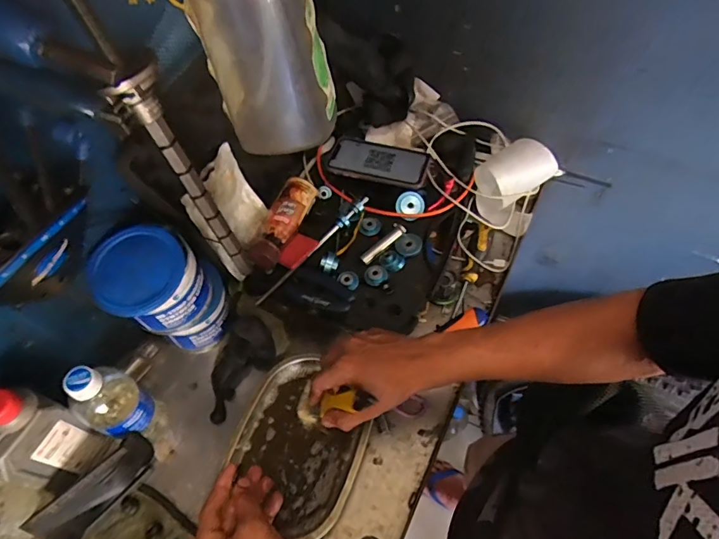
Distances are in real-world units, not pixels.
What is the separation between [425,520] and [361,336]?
3.529ft

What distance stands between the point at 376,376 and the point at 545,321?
0.585 feet

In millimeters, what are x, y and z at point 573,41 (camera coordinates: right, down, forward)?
(276, -295, 593)

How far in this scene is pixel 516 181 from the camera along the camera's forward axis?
69.2 centimetres

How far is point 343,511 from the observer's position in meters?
0.533

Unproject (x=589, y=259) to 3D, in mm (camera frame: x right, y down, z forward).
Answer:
(456, -21, 910)

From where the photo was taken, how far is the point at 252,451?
0.568 metres

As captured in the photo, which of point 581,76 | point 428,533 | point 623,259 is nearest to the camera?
point 581,76

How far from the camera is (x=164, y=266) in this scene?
1.643ft

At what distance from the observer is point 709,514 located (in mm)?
210

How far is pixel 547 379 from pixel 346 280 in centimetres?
28.1

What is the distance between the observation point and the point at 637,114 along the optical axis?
648 millimetres

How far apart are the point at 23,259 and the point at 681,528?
0.483 meters

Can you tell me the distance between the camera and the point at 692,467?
9.12 inches

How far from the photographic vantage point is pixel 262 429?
583mm

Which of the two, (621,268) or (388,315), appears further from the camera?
(621,268)

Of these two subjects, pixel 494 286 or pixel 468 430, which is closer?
pixel 494 286

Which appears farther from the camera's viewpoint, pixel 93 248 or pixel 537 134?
pixel 537 134

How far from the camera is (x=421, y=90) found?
755mm

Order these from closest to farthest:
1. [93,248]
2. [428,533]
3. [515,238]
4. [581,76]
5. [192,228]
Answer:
[93,248] → [192,228] → [581,76] → [515,238] → [428,533]

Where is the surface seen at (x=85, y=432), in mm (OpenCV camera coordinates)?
(-312, 186, 523)

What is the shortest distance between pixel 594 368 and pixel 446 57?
505 millimetres

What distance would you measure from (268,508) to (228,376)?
0.195 metres
